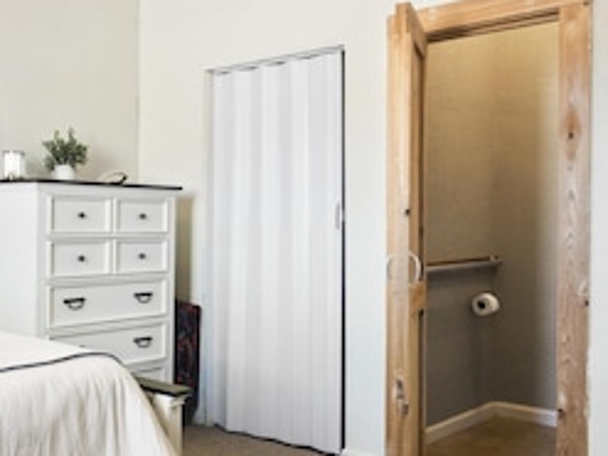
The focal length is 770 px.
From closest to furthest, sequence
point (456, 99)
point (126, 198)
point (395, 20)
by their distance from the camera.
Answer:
1. point (395, 20)
2. point (126, 198)
3. point (456, 99)

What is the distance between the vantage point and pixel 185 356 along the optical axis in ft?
13.4

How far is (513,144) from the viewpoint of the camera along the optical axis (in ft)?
15.7

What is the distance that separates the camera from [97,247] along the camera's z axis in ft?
11.2

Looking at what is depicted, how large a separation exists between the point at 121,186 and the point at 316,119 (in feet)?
3.23

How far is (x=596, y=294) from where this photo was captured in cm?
299

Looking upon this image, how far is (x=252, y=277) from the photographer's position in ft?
13.1

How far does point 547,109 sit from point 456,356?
151 centimetres

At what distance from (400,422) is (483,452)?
1357 mm

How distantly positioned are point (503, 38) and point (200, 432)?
284cm

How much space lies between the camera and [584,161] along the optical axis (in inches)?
119

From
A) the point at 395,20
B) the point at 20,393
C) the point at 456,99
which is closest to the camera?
the point at 20,393

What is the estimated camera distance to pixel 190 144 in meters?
4.20

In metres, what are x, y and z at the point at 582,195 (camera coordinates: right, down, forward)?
(0.98, -0.12, 3.02)

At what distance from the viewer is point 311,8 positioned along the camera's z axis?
3.74 metres

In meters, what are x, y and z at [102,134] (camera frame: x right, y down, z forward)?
(-1.13, -0.52, 4.17)

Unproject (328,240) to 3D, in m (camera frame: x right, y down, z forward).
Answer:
(0.09, 0.06, 3.71)

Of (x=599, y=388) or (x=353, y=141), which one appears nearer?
(x=599, y=388)

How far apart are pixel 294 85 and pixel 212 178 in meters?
0.69

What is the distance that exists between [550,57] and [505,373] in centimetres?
183

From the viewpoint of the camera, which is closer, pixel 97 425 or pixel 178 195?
pixel 97 425

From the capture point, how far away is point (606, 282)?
2.98m

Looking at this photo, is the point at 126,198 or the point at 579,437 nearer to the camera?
the point at 579,437
